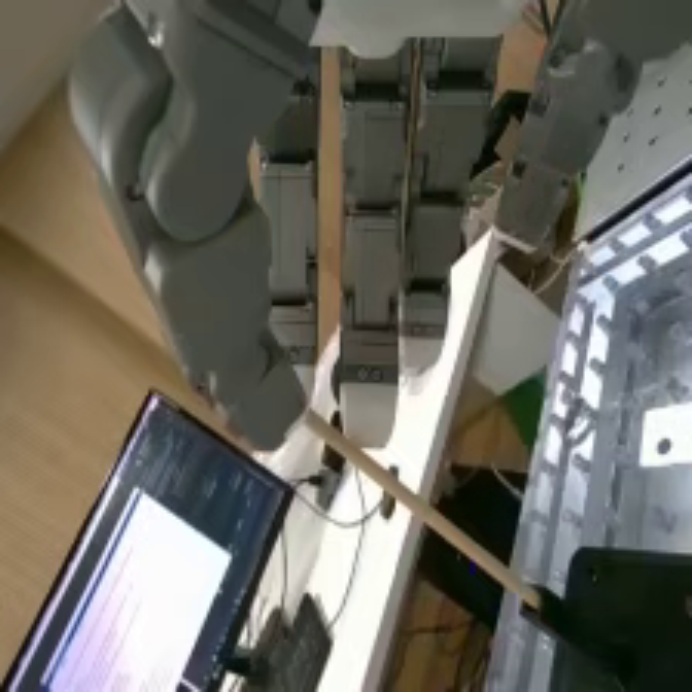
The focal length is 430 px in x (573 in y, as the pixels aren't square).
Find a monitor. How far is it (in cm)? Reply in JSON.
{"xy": [156, 588], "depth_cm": 77.4}
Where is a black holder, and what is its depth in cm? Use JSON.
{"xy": [622, 622], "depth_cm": 17.1}
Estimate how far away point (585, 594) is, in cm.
19.2
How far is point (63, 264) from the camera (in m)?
2.35
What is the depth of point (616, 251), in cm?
28.7
